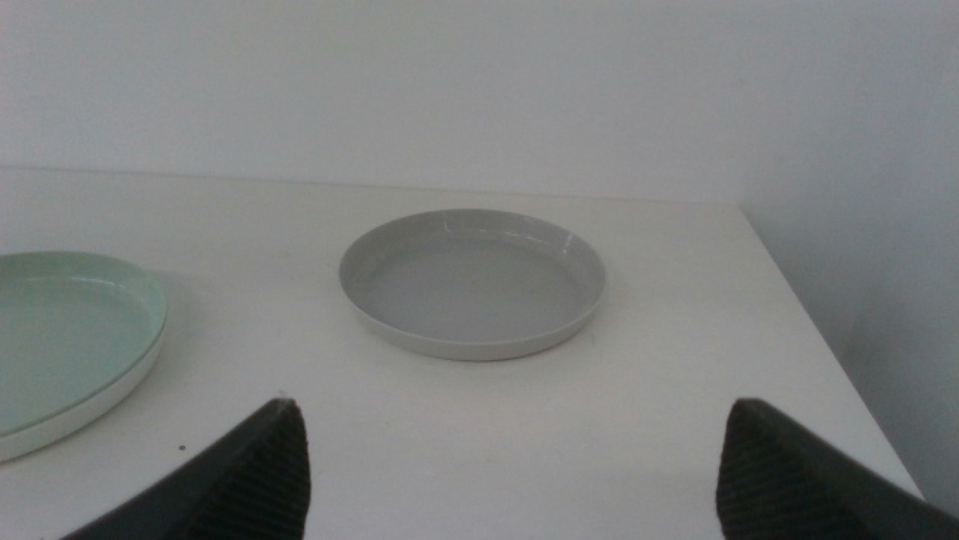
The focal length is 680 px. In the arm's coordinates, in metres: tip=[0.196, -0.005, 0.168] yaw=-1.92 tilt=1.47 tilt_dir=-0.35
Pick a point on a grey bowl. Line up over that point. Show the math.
Grey bowl: at (474, 285)
Where the gripper would land: below the picture
Error right in the picture: about -0.007 m
Error up in the picture: about 0.329 m
Picture right, in the arm's axes = (cos(yaw), sin(yaw)) = (cos(-1.92), sin(-1.92)) = (-0.342, -0.940)
Picture up, in the arm's axes = (-sin(yaw), cos(yaw)) = (0.940, -0.342)
Move = error right * picture right + error up * picture up = -0.007 * (-0.342, -0.940) + 0.329 * (0.940, -0.342) = (0.312, -0.106) m
New position = tip + move = (0.196, -0.005) + (0.312, -0.106) = (0.508, -0.111) m
Length of the move = sqrt(0.312^2 + (-0.106)^2) = 0.330 m
Lined up before moving (within 0.02 m)? 0.330 >= 0.02, so no
